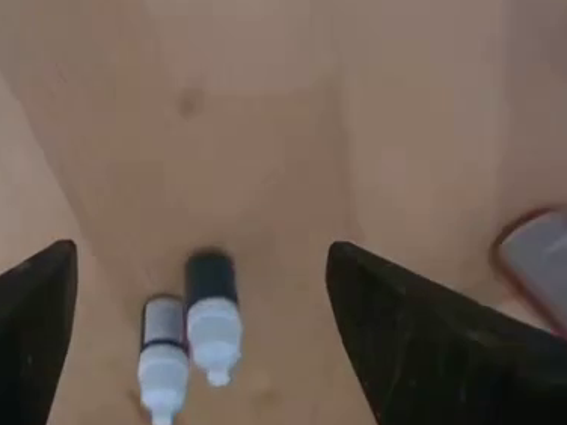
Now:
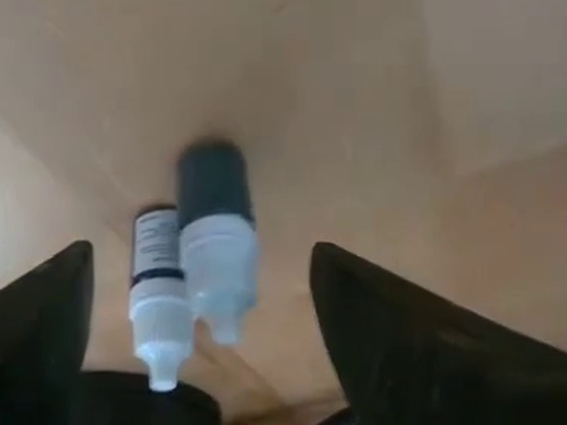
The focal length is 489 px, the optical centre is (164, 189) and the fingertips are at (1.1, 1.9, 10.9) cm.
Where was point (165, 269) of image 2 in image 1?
[169, 339]
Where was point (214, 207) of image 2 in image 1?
[213, 294]
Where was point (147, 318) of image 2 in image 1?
[153, 373]
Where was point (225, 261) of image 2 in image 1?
[220, 332]
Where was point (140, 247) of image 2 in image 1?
[151, 323]
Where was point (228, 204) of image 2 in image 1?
[223, 293]
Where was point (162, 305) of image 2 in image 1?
[166, 364]
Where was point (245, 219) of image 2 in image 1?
[235, 306]
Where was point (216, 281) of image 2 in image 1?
[215, 341]
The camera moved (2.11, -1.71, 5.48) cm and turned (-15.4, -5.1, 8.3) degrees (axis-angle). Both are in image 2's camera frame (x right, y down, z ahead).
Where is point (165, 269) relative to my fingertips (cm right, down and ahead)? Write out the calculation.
In image 1: (169, 339)
Lens distortion: small
Without the rotation = (169, 339) rotated by (15.4, 5.1, -8.3) degrees = (223, 199)
Parallax in y = 199 - 269 = -70 px
Pixels from centre = 199 - 189 = 10 px
Depth = (focal length * move down - pixels from centre * move ahead) / parallax = (489 * (-1.71) - 10 * 5.48) / (-70) = (-836.19 - 54.8) / (-70) = -890.99 / (-70) = 12.7 cm
Right of the camera = (x - centre x) * depth / focal length = (165 - 164) * 12.7 / 489 = 0.0 cm
Down from the camera = (y - centre y) * depth / focal length = (269 - 189) * 12.7 / 489 = 2.1 cm
Offset = (right, down, depth) - fingertips = (0.0, 2.1, 12.7) - (1.1, 1.9, 10.9) = (-1.1, 0.2, 1.8) cm
Between the fingers? no
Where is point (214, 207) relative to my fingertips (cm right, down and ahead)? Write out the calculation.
In image 1: (213, 294)
Lens distortion: small
Without the rotation = (213, 294) rotated by (15.4, 5.1, -8.3) degrees = (261, 151)
Parallax in y = 151 - 207 = -56 px
Pixels from centre = 151 - 189 = -38 px
Depth = (focal length * move down - pixels from centre * move ahead) / parallax = (489 * (-1.71) - (-38) * 5.48) / (-56) = (-836.19 - (-208.24)) / (-56) = -627.95 / (-56) = 11.2 cm
Right of the camera = (x - centre x) * depth / focal length = (214 - 164) * 11.2 / 489 = 1.1 cm
Down from the camera = (y - centre y) * depth / focal length = (207 - 189) * 11.2 / 489 = 0.4 cm
Offset = (right, down, depth) - fingertips = (1.1, 0.4, 11.2) - (1.1, 1.9, 10.9) = (0.0, -1.5, 0.3) cm
Between the fingers? maybe
